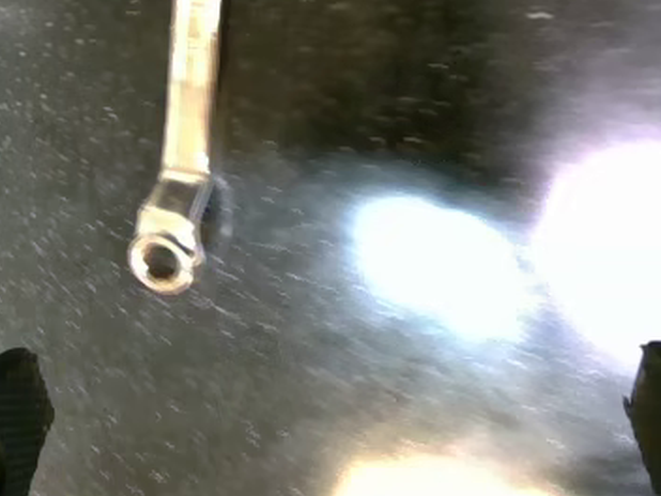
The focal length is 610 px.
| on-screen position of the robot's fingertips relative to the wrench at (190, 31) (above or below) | below |
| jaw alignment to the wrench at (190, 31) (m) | 0.042 left; 0.033 up |
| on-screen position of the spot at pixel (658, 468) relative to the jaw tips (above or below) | below |
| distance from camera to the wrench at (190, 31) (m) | 0.163 |
